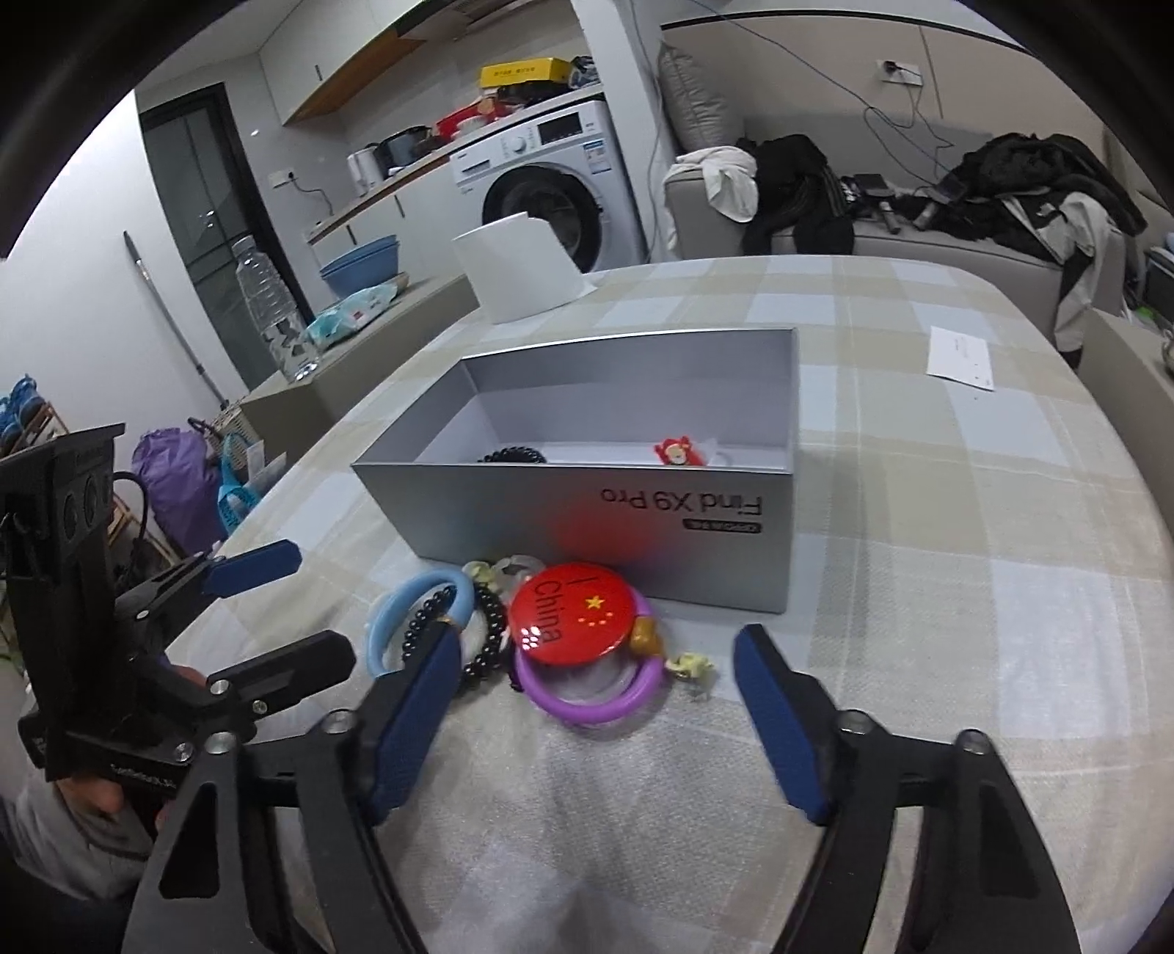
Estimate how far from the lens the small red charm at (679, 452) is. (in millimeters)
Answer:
About 196 millimeters.
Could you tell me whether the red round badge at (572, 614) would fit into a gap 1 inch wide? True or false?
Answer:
False
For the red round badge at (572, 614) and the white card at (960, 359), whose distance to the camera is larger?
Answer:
It would be the white card.
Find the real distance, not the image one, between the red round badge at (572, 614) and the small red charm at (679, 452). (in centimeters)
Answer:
About 8.9 centimeters.
